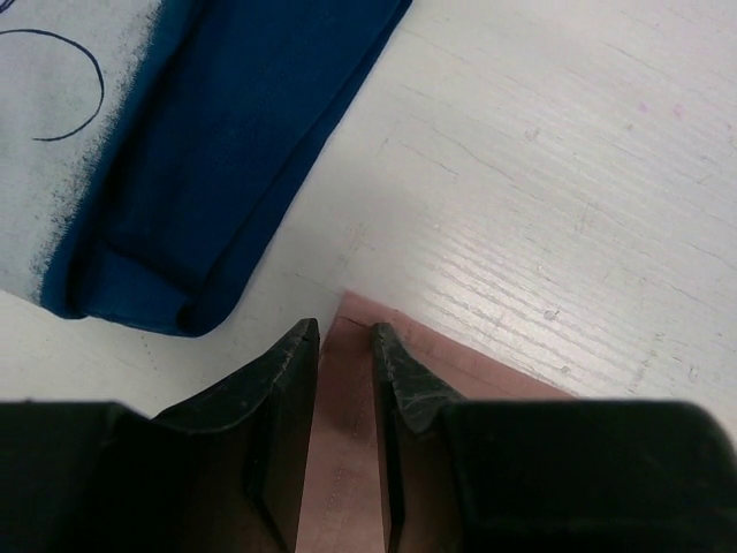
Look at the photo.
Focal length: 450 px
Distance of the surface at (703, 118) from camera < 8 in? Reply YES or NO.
YES
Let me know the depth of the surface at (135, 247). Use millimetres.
about 150 mm
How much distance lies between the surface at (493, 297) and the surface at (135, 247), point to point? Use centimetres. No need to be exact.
about 12 cm
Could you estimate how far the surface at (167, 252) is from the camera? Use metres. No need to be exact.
about 0.15 m
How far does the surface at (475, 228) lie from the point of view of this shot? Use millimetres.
about 153 mm
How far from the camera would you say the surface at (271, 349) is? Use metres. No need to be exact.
about 0.12 m
